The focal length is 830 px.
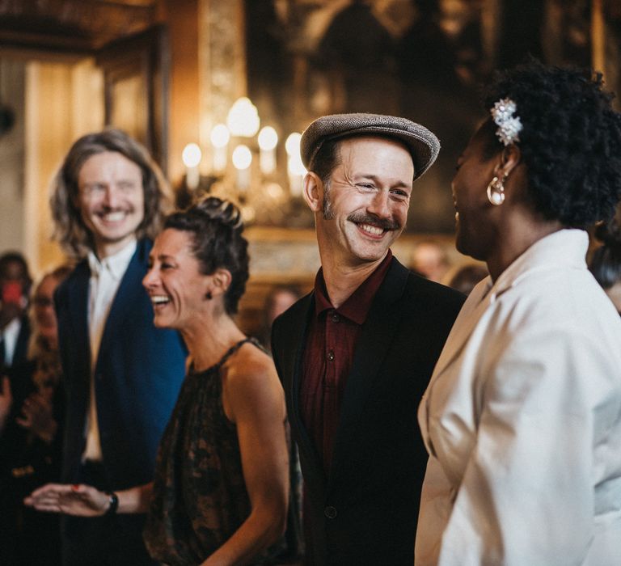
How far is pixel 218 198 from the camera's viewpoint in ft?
8.80

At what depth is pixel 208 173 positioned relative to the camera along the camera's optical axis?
22.4ft

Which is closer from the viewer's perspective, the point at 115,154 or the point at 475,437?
the point at 475,437

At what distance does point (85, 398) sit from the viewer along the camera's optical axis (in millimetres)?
2988

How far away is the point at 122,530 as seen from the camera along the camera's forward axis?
9.11 ft

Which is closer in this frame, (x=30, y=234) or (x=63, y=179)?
(x=63, y=179)

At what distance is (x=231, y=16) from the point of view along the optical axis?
7406 millimetres

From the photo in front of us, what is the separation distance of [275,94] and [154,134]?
2235mm

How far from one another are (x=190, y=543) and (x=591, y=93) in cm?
162

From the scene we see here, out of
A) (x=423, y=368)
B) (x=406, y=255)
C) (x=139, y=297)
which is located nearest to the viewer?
(x=423, y=368)

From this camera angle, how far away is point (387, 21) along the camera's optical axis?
8.23 meters

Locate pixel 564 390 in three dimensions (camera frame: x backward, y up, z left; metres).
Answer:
(-1.29, -0.17, -0.40)

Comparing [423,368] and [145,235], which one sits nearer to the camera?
[423,368]

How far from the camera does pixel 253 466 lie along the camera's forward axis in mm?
2195

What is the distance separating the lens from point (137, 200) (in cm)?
323

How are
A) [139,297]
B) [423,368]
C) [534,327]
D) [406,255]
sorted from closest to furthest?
1. [534,327]
2. [423,368]
3. [139,297]
4. [406,255]

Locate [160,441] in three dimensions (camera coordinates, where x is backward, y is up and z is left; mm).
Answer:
(-2510, -481, 454)

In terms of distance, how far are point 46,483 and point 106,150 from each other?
134cm

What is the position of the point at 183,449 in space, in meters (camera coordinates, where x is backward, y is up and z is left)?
(-2.38, -0.48, 0.36)

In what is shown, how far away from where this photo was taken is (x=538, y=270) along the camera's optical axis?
1403 mm

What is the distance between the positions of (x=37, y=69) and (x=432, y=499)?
28.7 ft

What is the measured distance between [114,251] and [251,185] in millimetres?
4262

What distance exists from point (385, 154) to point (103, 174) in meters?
1.61
